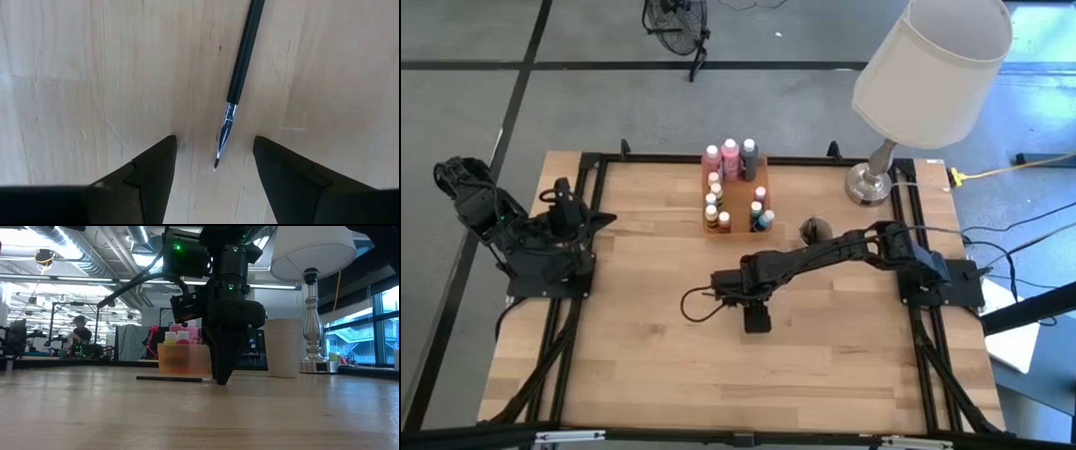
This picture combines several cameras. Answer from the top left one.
lateral gap to the thin dark-handled paintbrush at pixel x=240, y=59: 6 millimetres right.
Gripper-view vertical move to the thin dark-handled paintbrush at pixel x=240, y=59: Up.
